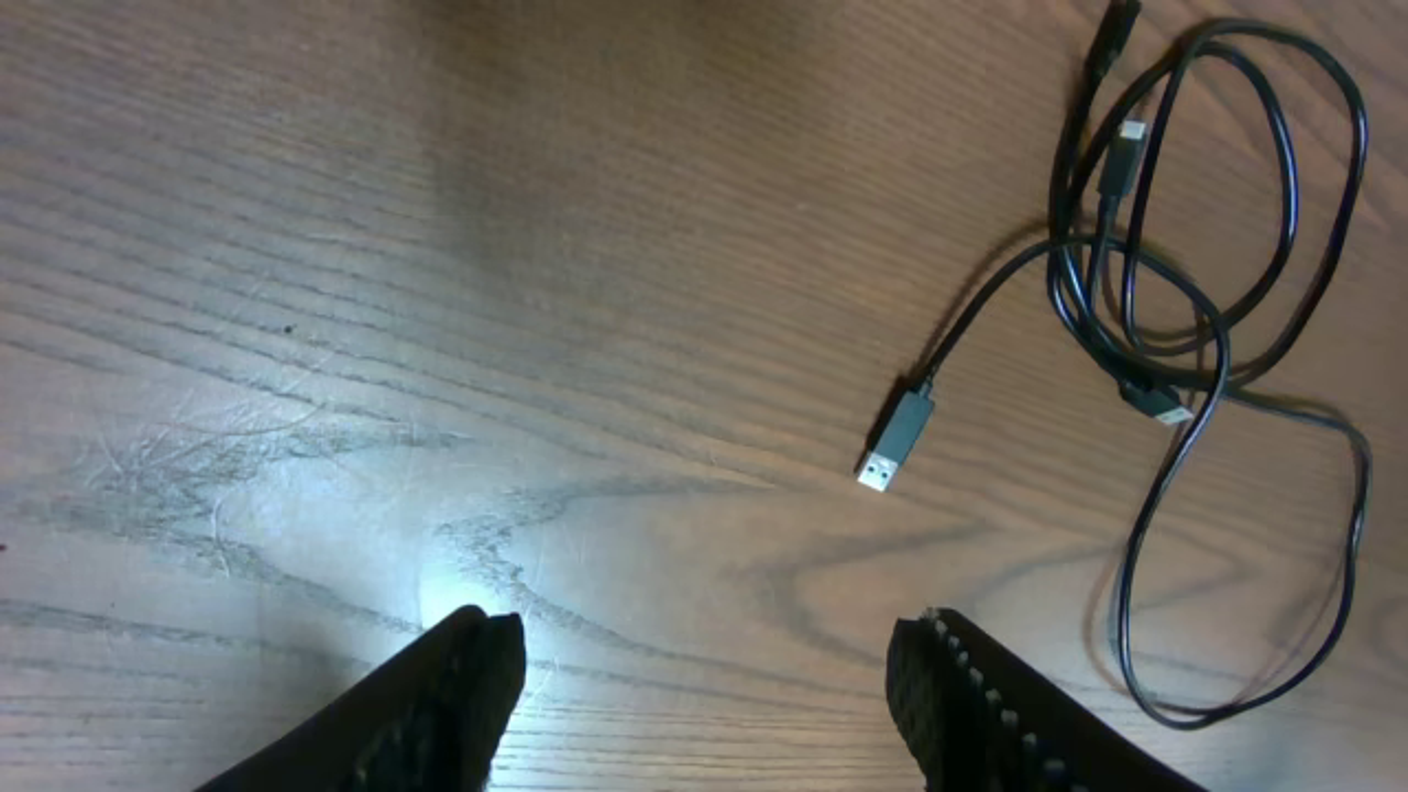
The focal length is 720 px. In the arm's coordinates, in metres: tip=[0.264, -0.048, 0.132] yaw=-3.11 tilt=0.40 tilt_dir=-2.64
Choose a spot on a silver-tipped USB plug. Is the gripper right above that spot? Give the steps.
Silver-tipped USB plug: at (894, 441)
Spot straight below the gripper: (543, 386)
Gap right in the image ≈ 0.127 m
Gap up in the image ≈ -0.031 m
Image right, in the arm's axes = (cos(yaw), sin(yaw)) = (cos(-3.11), sin(-3.11)) = (-1.000, -0.032)
Image up, in the arm's axes = (-sin(yaw), cos(yaw)) = (0.032, -1.000)
Move = gap right × image right + gap up × image up = 0.127 × (-1.000, -0.032) + (-0.031) × (0.032, -1.000) = (-0.128, 0.027) m
Target = tip + move = (0.264, -0.048) + (-0.128, 0.027) = (0.136, -0.021) m
Distance to move = √((-0.128)² + 0.027²) = 0.131 m
Lined up (within 0.02 m)? 0.131 ≥ 0.02, so no
